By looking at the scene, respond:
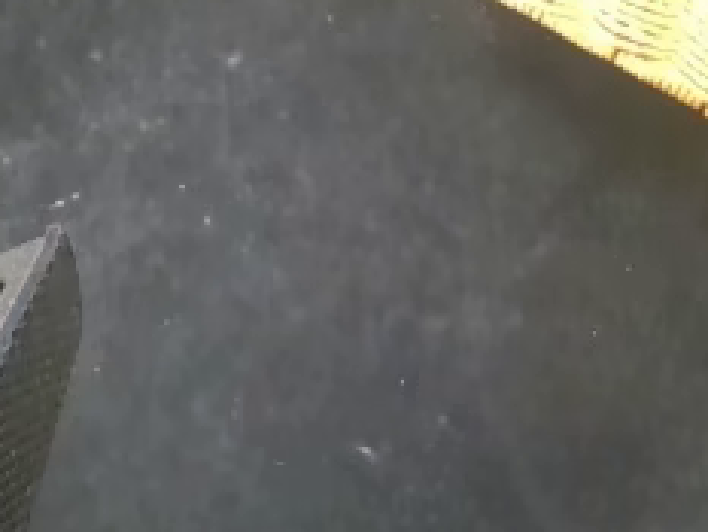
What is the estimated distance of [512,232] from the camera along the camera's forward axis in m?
0.298

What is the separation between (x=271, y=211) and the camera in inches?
12.42

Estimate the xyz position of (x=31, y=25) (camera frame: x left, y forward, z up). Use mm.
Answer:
(115, 361, 86)

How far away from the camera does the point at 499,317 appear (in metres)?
0.289

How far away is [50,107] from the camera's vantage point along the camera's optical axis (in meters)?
0.346

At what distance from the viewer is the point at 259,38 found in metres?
0.342

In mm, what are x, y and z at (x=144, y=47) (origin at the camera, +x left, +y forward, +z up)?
(73, 349, 76)

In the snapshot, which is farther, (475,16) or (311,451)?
(475,16)

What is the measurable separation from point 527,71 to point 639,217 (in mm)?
61

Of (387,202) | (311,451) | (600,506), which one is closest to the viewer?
(600,506)

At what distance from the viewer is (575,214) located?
29.7 cm

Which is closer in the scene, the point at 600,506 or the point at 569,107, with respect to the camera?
the point at 600,506

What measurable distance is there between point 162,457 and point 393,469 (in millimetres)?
70

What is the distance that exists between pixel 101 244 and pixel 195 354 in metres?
0.052

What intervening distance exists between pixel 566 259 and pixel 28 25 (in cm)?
21.0

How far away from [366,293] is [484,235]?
0.131 ft

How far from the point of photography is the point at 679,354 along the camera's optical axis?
0.276 m

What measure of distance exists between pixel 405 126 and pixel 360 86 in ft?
0.072

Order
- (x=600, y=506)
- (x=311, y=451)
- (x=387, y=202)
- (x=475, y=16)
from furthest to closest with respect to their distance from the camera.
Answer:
(x=475, y=16), (x=387, y=202), (x=311, y=451), (x=600, y=506)

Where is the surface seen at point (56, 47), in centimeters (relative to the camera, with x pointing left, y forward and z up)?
(10.5, 35.5, 7.7)

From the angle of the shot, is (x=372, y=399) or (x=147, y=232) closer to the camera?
(x=372, y=399)

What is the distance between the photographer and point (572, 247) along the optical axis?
0.962 ft

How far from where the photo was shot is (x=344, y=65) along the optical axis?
1.087 ft
